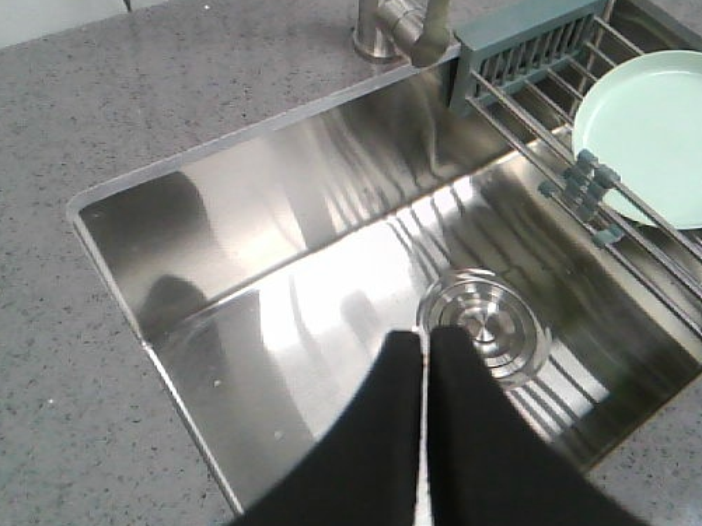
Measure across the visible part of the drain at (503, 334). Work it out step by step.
True size: about 13.8 cm
Edge pixels: (433, 283), (544, 364)
Size in pixels = sqrt((544 - 433)^2 + (364 - 283)^2) = 137 px
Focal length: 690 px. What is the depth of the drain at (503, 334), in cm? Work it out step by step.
Distance = focal length * true size / size in pixels = 690 * 13.8 / 137 = 69.5 cm
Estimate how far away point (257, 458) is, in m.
0.58
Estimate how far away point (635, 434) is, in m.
0.42
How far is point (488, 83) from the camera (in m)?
0.65
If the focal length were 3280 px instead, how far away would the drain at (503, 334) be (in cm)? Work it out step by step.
Distance = focal length * true size / size in pixels = 3280 * 13.8 / 137 = 330.4 cm
